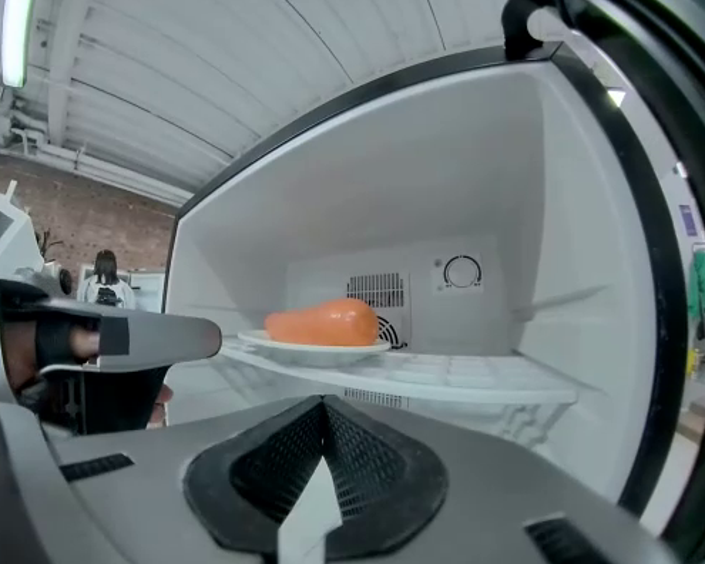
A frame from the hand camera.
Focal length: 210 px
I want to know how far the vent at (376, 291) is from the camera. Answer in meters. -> approximately 0.305 meters
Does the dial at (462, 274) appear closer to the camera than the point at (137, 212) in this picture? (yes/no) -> yes
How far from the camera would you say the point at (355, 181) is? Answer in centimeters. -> approximately 16.8 centimeters
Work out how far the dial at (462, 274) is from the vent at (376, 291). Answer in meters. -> approximately 0.115 meters
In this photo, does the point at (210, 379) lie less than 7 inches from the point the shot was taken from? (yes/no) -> no
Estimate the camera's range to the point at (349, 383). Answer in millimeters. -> approximately 118 millimeters
